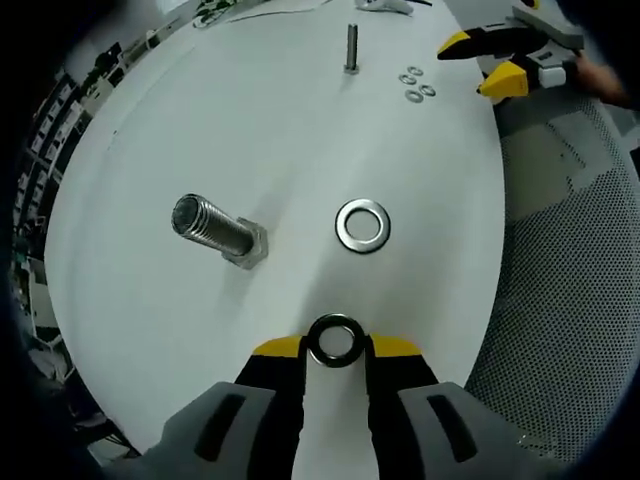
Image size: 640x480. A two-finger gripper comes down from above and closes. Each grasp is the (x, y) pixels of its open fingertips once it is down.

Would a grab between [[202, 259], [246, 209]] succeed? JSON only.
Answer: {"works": true}

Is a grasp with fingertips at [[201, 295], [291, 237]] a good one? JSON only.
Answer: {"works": false, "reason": "slips"}

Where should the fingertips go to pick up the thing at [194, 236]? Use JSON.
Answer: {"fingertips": [[209, 270], [242, 198]]}

